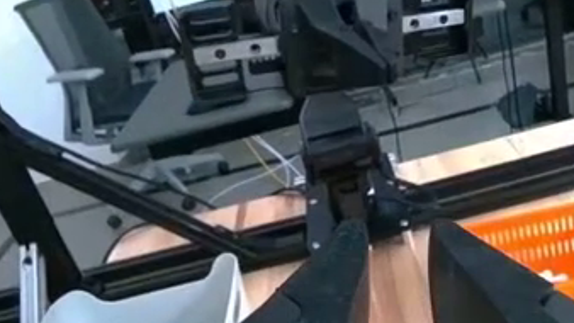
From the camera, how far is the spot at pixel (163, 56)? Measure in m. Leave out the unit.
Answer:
3.161
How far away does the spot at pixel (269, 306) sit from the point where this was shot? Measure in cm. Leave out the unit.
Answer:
7.0
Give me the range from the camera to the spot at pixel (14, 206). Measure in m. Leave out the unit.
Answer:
0.644
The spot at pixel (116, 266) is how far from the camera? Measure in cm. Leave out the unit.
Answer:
75.6
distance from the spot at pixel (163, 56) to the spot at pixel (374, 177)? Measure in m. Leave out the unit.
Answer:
2.674
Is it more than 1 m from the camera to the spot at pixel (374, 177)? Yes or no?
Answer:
no
